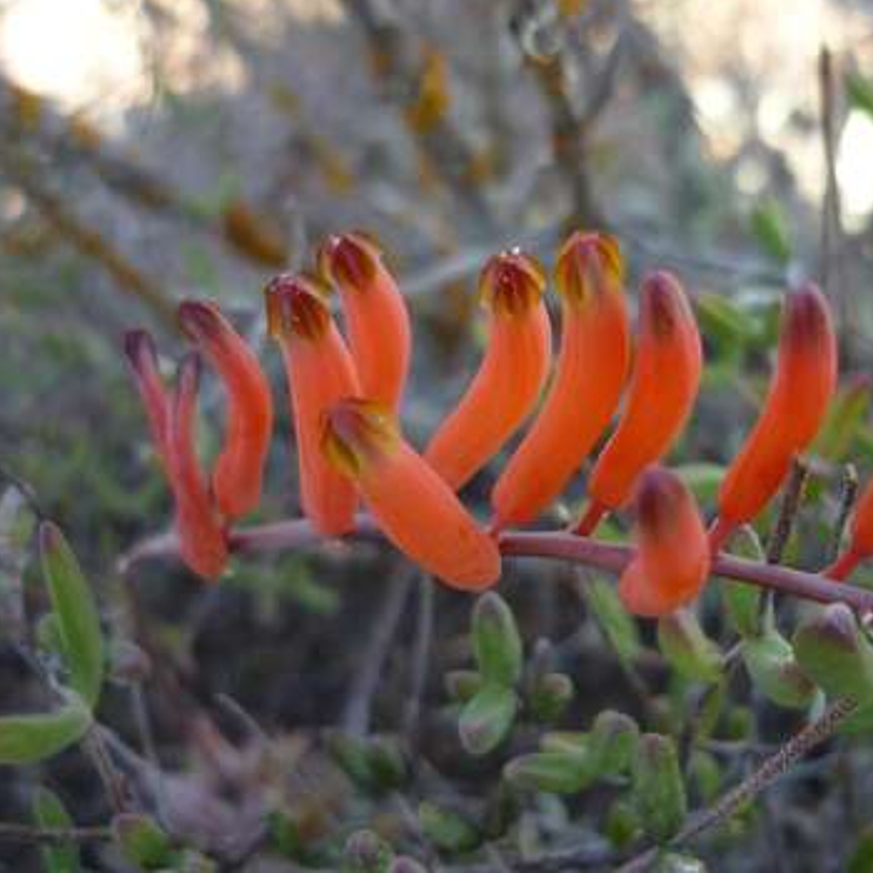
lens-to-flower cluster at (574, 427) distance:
18.9 centimeters
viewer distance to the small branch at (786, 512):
19.1 centimeters
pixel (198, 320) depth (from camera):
20.1 centimeters
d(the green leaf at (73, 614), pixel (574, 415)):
6.2 centimeters
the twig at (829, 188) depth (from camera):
25.7 centimeters
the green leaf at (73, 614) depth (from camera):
21.0 centimeters
